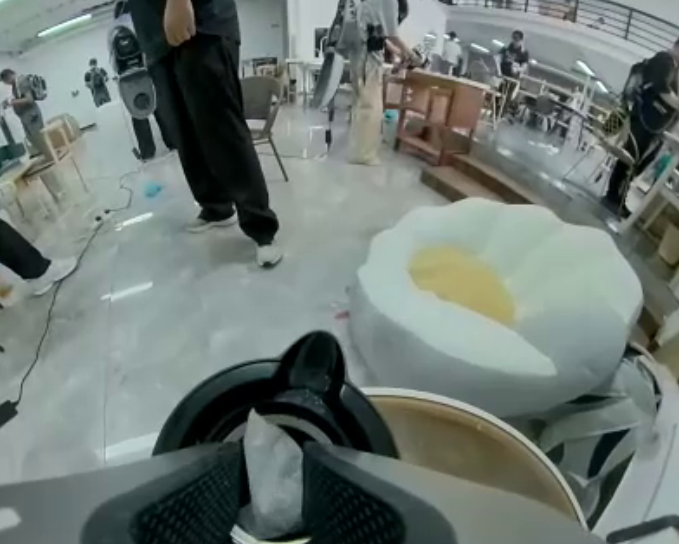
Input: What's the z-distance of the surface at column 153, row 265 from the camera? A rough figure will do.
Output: 1.06 meters.
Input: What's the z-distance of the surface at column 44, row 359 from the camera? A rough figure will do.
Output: 0.59 meters.
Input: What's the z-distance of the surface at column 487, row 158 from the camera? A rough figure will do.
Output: 2.18 meters.
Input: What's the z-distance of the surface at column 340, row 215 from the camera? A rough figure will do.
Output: 1.53 meters.
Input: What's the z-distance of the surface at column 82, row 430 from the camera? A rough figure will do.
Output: 0.48 meters.
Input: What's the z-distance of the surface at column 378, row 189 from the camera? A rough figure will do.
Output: 1.86 meters.
